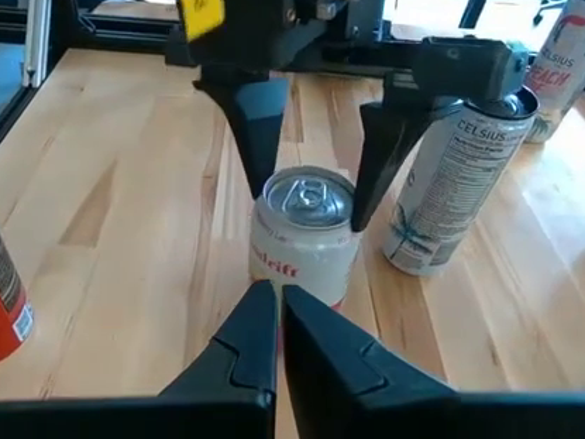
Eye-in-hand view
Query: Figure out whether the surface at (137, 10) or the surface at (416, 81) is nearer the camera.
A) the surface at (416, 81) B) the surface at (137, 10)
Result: A
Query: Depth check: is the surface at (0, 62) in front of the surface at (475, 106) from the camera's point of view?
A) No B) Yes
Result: A
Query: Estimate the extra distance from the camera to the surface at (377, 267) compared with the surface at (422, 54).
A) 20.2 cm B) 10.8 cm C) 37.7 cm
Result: A
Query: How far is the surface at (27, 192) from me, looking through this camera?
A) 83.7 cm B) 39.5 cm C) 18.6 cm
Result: B
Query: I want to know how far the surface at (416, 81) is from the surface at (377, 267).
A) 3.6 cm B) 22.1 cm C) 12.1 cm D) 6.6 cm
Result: B
